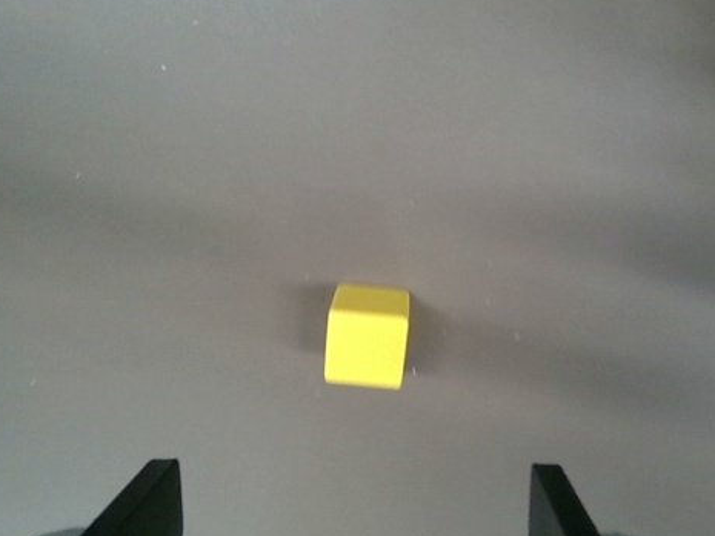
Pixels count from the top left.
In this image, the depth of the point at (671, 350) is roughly forty centimetres.
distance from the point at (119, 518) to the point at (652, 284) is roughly thirty-six centimetres
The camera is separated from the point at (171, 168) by forty centimetres.
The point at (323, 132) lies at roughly thirty-eight centimetres from the camera.
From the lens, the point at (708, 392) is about forty-one centimetres away.
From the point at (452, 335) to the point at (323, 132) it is sixteen centimetres.
